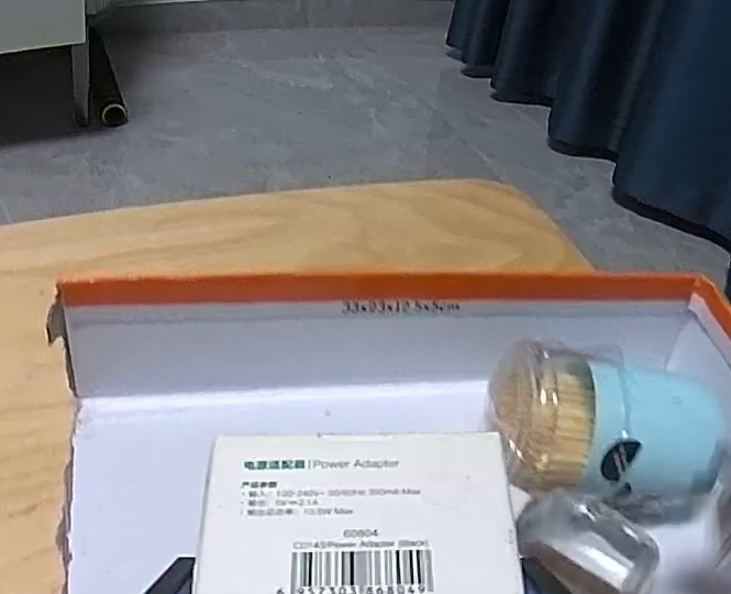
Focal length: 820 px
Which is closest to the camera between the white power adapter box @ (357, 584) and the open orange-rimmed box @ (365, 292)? white power adapter box
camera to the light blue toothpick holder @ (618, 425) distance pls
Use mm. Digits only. 208
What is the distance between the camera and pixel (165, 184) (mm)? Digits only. 1107
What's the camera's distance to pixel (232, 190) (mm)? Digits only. 1111
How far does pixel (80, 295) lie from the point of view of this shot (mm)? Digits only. 239
